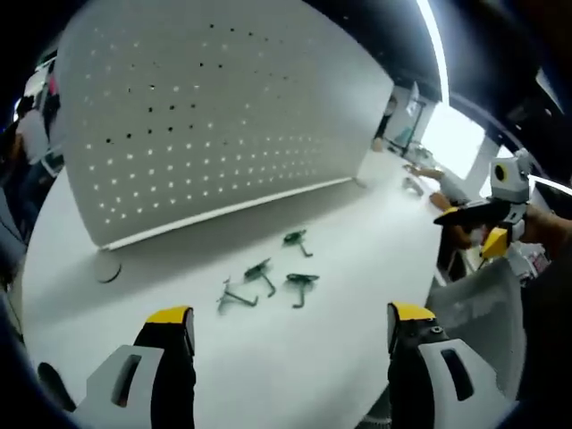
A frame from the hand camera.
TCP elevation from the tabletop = 9.7 cm
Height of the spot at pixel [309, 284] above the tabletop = 0.0 cm
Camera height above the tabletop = 21.0 cm
